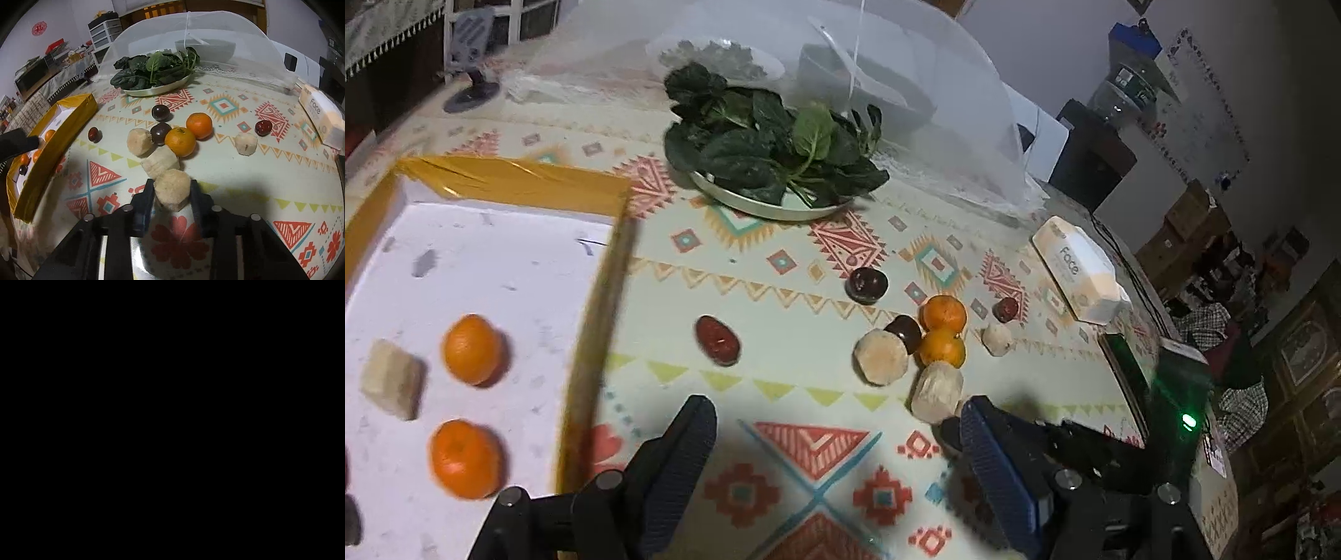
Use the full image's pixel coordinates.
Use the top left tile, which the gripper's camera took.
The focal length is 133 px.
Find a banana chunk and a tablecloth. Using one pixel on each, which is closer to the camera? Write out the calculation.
Banana chunk: at (172, 190), depth ~ 10.1 cm
Tablecloth: at (237, 172), depth ~ 12.9 cm
Compare the depths: 10.1 < 12.9
Answer: banana chunk
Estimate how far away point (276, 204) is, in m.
0.096
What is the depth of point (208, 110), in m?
0.198
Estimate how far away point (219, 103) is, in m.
0.206
